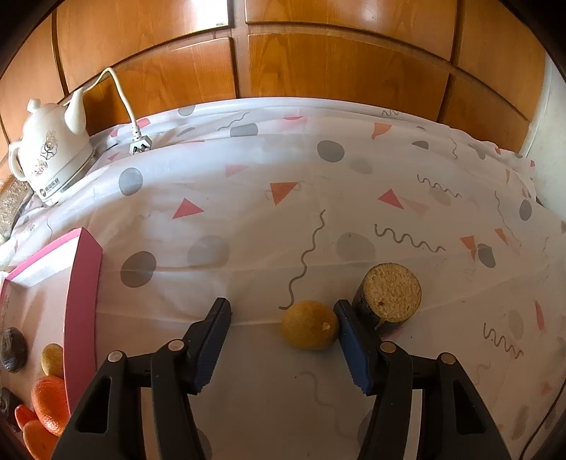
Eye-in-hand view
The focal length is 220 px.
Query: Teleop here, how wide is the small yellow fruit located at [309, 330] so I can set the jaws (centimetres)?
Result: About 2.9 centimetres.
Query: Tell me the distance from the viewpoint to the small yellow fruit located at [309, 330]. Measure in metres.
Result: It's about 0.095 metres away.
